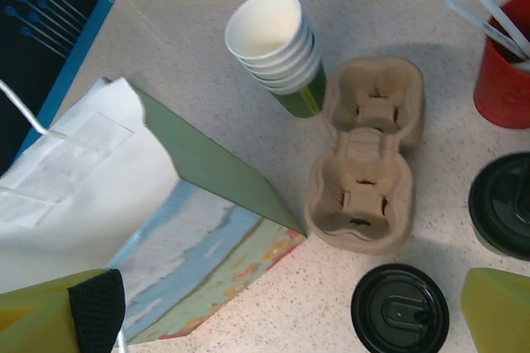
[request] Scanning the photo from top to bottom, do you reach the brown pulp cup carrier before the black lid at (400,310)?
[reply] Yes.
[request] Which of the gripper's sides, right or left, faces away from the brown pulp cup carrier from the wrist camera's view?
[reply] Left.
[request] Right or left: which direction should I push the black lid to widen its gap from the photo's centre line?
[reply] Right.
